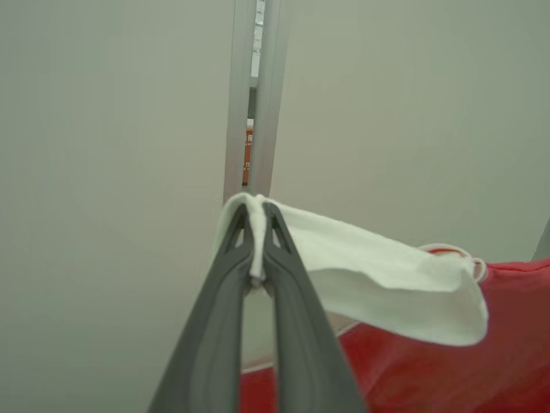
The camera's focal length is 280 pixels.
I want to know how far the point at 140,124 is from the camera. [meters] Roughly 0.357 m.
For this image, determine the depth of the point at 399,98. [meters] That's 0.498 m.
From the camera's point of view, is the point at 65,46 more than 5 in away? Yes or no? yes
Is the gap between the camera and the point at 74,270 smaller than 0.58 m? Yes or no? yes
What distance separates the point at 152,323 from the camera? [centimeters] About 45.9 cm from the camera.
